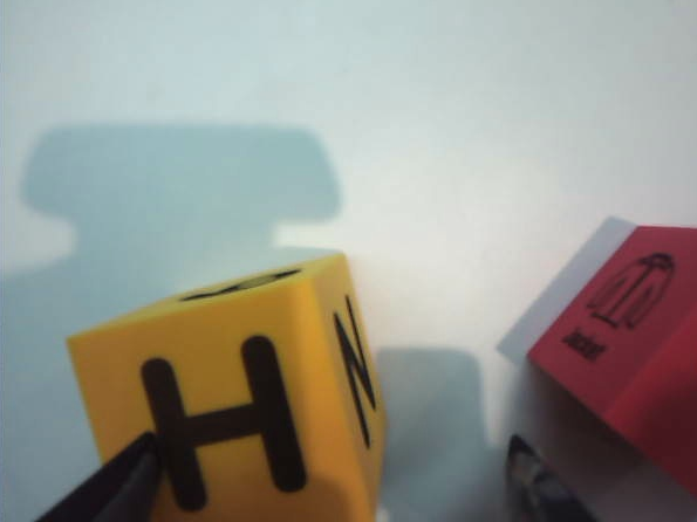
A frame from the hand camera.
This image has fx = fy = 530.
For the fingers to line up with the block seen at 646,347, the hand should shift 6.5 cm to the right.
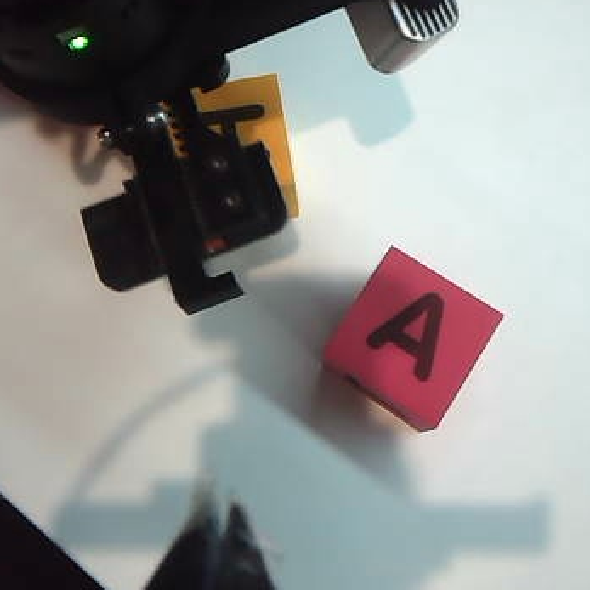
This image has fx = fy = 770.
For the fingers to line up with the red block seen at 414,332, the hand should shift 5.1 cm to the right.
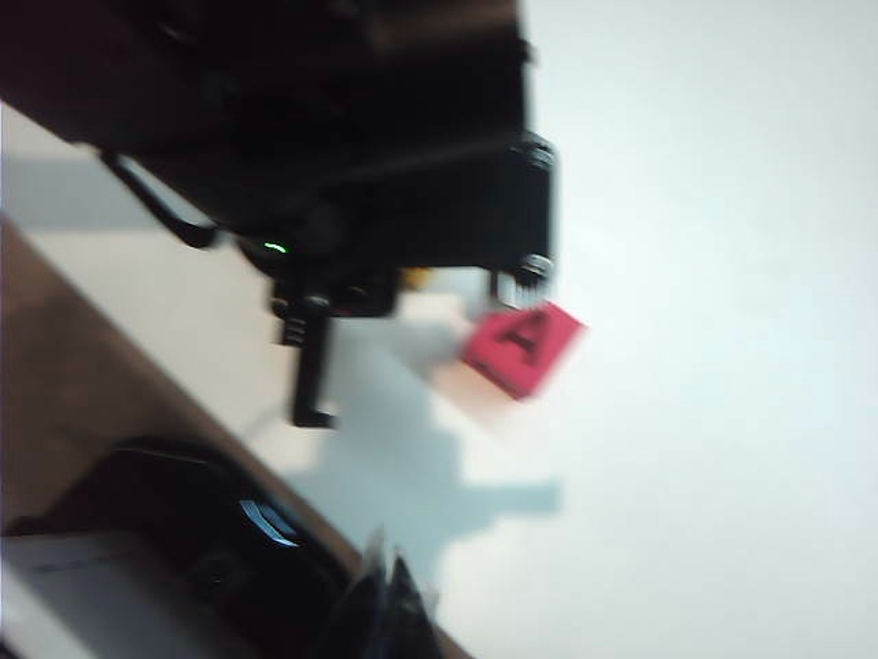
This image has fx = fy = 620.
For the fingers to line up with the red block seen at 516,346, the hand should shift 4.3 cm to the right.
